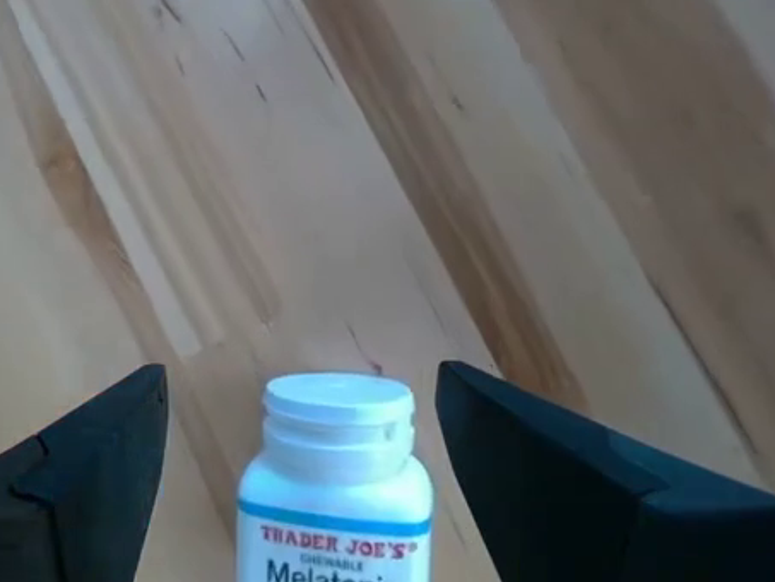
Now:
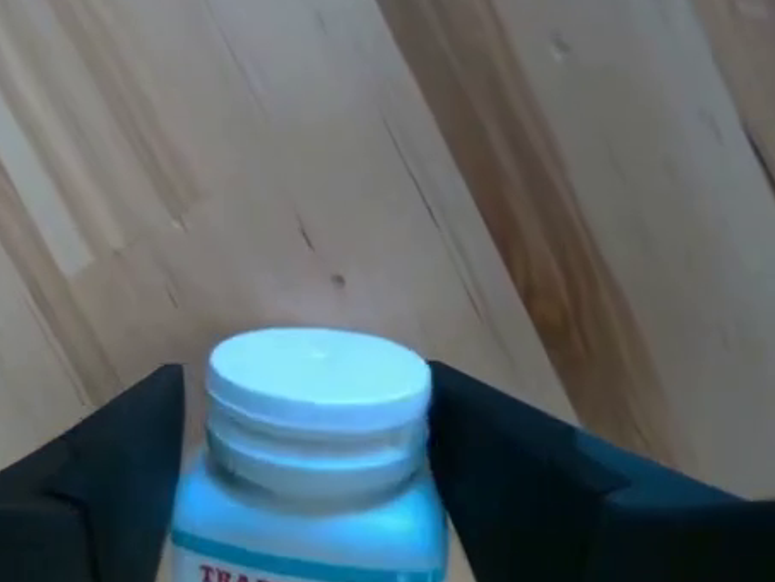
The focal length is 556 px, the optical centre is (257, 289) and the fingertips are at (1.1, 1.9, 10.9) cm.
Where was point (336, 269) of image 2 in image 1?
[375, 360]
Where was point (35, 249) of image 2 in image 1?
[159, 341]
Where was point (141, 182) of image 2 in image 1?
[240, 298]
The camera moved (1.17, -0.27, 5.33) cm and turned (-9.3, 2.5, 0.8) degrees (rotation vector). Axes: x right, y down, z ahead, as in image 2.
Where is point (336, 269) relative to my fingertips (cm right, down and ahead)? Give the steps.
In image 1: (375, 360)
Lens distortion: small, but there's too little parallax to triangulate reliably
Estimated depth ≈ 11.4 cm
Right of the camera = (x - centre x) · depth / focal length = (336 - 257) · 11.4 / 556 = 1.6 cm
Down from the camera = (y - centre y) · depth / focal length = (269 - 289) · 11.4 / 556 = -0.4 cm
Offset = (right, down, depth) - fingertips = (1.6, -0.4, 11.4) - (1.1, 1.9, 10.9) = (0.5, -2.3, 0.5) cm
Between the fingers? no
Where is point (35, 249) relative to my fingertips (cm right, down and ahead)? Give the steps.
In image 1: (159, 341)
Lens distortion: small
Corrected for the turn = (159, 341) rotated by (9.3, -2.5, -0.8) degrees = (134, 252)
Shift in x = 134 - 35 = 99 px
Pixels from centre = 134 - 257 = -123 px
Depth = (focal length · move right - pixels from centre · move ahead) / shift = (556 · 1.17 - (-123) · 5.33) / 99 = (650.52 - (-655.59)) / 99 = 1306.11 / 99 = 13.2 cm
Right of the camera = (x - centre x) · depth / focal length = (35 - 257) · 13.2 / 556 = -5.3 cm
Down from the camera = (y - centre y) · depth / focal length = (249 - 289) · 13.2 / 556 = -0.9 cm
Offset = (right, down, depth) - fingertips = (-5.3, -0.9, 13.2) - (1.1, 1.9, 10.9) = (-6.4, -2.8, 2.3) cm
Between the fingers? no
